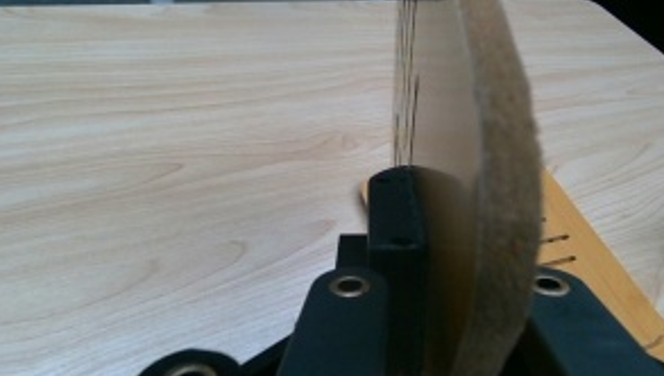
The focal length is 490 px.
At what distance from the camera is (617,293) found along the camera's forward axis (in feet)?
0.879

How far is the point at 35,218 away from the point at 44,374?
0.261 ft

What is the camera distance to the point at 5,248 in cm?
23.4

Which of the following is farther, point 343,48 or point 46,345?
point 343,48

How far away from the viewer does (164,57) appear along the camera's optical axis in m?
0.346

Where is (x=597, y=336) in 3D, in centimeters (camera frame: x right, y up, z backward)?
(3.4, -1.9, -6.1)

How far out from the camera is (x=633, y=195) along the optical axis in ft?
1.118

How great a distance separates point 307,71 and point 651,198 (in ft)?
0.889

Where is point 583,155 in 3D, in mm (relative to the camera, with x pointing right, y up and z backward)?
(193, 25, -362)

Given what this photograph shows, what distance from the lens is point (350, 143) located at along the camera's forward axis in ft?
1.056

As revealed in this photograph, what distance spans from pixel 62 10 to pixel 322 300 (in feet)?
1.218

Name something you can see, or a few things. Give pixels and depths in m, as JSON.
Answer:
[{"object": "lifted mat", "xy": [497, 171], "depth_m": 0.049}]

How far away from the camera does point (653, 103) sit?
1.430 ft

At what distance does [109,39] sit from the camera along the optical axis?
0.348 metres

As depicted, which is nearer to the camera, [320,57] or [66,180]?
[66,180]

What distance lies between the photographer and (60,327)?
215mm

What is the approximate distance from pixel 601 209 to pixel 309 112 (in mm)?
211

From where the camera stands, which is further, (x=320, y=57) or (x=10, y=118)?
(x=320, y=57)
